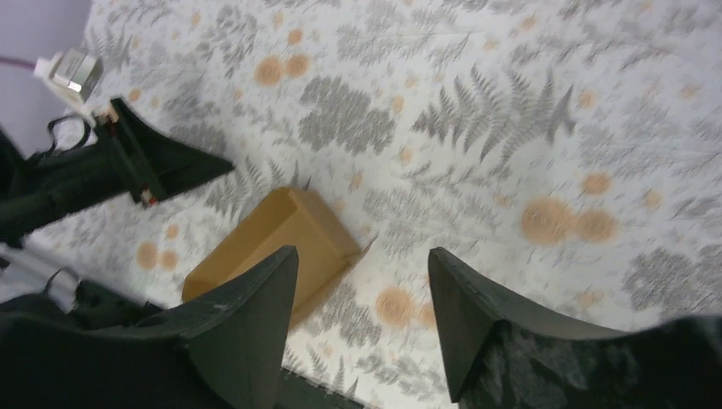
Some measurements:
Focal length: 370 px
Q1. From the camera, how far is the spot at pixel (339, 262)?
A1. The spot at pixel (339, 262) has a depth from the camera of 406 millimetres.

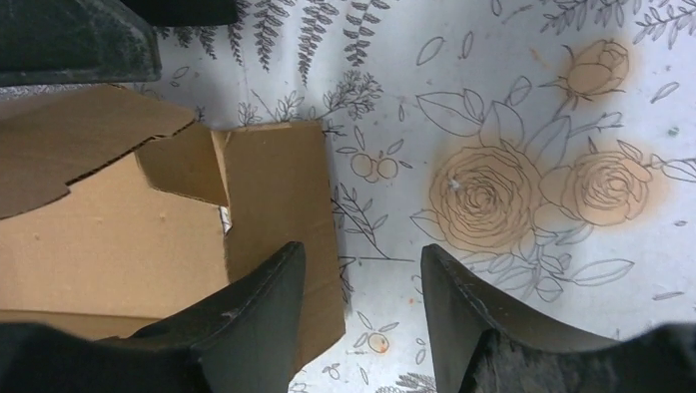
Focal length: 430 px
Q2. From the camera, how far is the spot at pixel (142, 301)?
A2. The spot at pixel (142, 301) has a depth from the camera of 228 millimetres.

